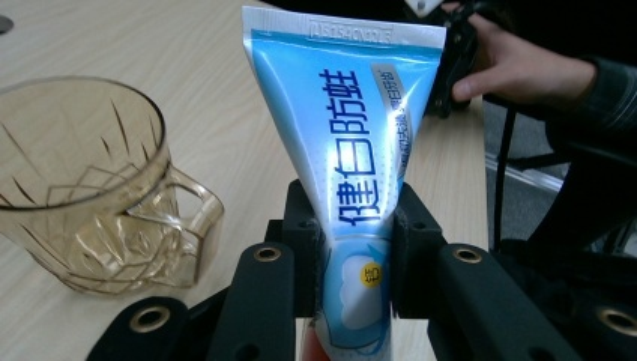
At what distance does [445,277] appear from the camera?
6.7 centimetres

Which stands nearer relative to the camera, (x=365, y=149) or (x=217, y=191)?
(x=365, y=149)

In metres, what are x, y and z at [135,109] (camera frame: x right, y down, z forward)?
(-0.093, -0.037, 0.165)

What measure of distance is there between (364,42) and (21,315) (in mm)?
225

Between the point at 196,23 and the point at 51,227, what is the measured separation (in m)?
0.347

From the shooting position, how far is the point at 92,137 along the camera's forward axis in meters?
0.178

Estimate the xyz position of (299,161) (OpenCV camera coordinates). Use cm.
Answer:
(-0.5, -0.5, 8.7)

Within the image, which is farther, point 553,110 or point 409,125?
point 553,110

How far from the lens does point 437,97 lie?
0.978 feet

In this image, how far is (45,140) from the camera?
165mm

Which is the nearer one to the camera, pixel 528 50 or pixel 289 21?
pixel 289 21

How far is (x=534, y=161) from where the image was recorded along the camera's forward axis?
1454 mm

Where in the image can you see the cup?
[98, 188]

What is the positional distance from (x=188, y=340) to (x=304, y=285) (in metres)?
0.030

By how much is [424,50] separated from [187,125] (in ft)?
0.795

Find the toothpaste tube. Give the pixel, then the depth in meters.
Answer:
(353, 173), 0.086 meters

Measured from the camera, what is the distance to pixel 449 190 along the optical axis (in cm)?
30.7

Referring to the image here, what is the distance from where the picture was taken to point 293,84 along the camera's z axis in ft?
0.297

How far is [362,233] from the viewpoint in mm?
84
